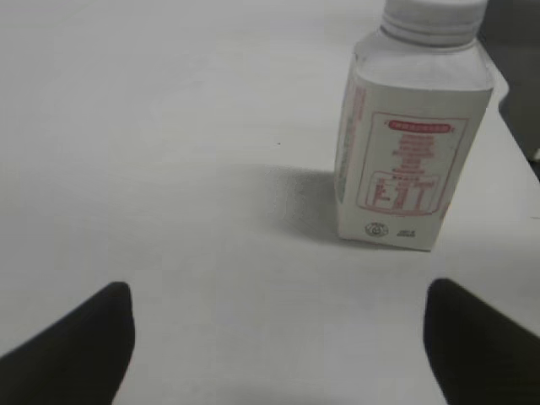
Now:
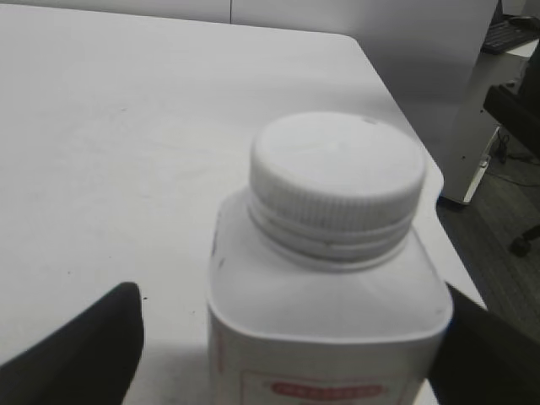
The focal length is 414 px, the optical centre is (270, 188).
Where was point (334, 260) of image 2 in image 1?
[431, 46]
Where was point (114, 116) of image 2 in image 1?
[233, 37]
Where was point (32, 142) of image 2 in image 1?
[177, 51]
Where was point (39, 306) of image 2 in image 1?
[209, 143]
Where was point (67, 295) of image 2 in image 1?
[225, 139]
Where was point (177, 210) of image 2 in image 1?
[290, 99]
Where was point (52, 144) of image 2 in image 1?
[192, 53]
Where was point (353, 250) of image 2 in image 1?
[442, 38]
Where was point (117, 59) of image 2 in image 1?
out of view
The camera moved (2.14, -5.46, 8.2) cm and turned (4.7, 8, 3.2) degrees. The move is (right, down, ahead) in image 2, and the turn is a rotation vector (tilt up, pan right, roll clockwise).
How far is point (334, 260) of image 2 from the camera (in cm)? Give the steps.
Same point in image 1: (431, 46)
Lens distortion: small
Corrected for the turn = (431, 46) rotated by (-4.7, -8, -3.2) degrees = (358, 81)
Disparity in y = 81 - 260 = -179 px
Pixels from centre = 81 - 188 = -107 px
Depth = (focal length × move down - pixels from centre × move ahead) / disparity = (414 × (-5.46) - (-107) × 8.2) / (-179) = (-2260.44 - (-877.4)) / (-179) = -1383.04 / (-179) = 7.7 cm
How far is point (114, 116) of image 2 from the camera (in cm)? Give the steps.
Same point in image 1: (233, 37)
Lens distortion: small
Corrected for the turn = (233, 37) rotated by (-4.7, -8, -3.2) degrees = (168, 75)
Disparity in x = 168 - 114 = 54 px
Pixels from centre = 168 - 270 = -102 px
Depth = (focal length × move right - pixels from centre × move ahead) / disparity = (414 × 2.14 - (-102) × 8.2) / 54 = (885.96 - (-836.4)) / 54 = 1722.36 / 54 = 31.9 cm
